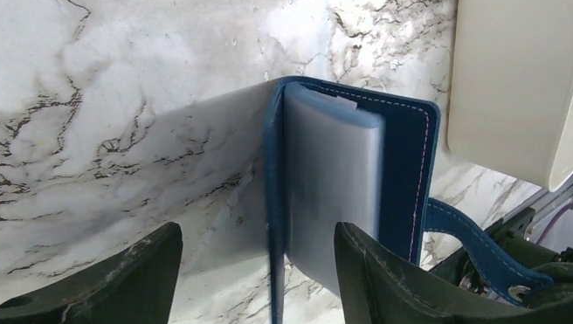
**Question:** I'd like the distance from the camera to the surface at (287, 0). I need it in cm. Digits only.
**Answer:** 17.6

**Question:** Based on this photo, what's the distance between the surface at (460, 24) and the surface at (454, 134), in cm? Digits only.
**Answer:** 8.3

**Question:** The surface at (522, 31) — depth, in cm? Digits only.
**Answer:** 23.6

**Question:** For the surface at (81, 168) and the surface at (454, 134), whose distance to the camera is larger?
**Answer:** surface at (454, 134)

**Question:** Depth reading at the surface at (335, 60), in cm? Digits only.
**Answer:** 20.7

